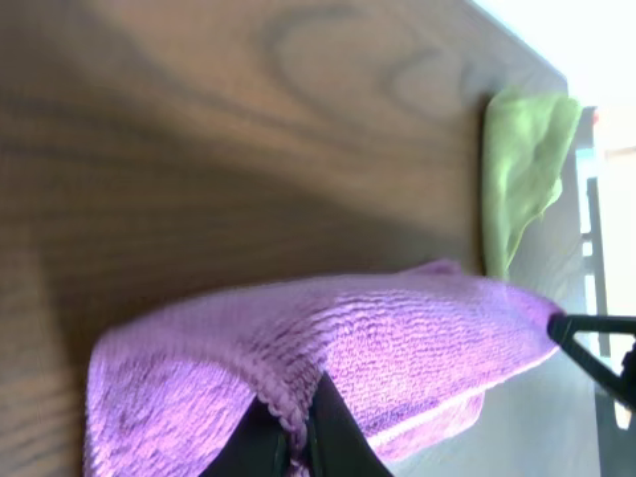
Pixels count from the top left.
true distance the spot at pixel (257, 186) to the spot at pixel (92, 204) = 7 cm
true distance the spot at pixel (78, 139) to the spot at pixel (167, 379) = 8 cm
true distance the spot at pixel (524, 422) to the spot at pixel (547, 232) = 26 cm
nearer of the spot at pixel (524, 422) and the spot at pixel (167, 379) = the spot at pixel (167, 379)
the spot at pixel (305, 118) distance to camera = 22 cm
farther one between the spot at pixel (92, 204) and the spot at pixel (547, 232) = the spot at pixel (547, 232)
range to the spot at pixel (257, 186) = 19 cm
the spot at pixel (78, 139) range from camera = 13 cm
